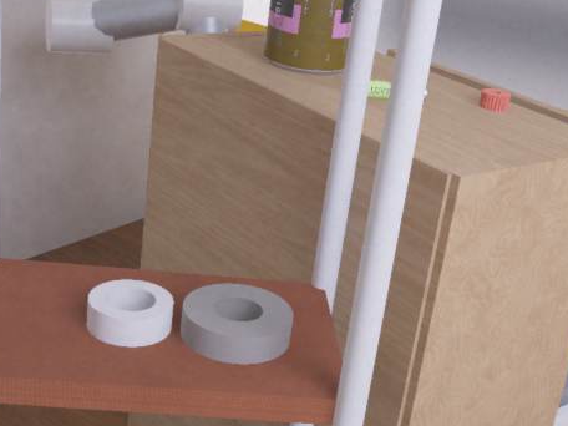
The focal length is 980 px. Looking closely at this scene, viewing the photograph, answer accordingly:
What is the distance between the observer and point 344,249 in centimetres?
71.5

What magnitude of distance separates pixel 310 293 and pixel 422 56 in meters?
0.258

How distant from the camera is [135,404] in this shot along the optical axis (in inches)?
22.63

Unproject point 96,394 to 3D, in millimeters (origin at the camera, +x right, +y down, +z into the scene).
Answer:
(-109, 106, 570)

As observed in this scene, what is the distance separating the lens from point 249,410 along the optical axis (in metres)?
0.582

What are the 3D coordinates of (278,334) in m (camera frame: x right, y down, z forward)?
(-0.004, 0.076, 0.612)

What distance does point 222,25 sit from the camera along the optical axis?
1084mm

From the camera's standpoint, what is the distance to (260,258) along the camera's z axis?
79.9 centimetres

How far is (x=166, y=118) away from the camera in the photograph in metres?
0.882

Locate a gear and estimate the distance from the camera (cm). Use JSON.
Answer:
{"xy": [495, 100], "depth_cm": 78.1}

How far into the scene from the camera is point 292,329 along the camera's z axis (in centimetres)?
65.6

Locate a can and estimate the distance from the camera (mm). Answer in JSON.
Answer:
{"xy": [312, 0], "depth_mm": 790}

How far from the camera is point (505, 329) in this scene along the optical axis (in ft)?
2.378
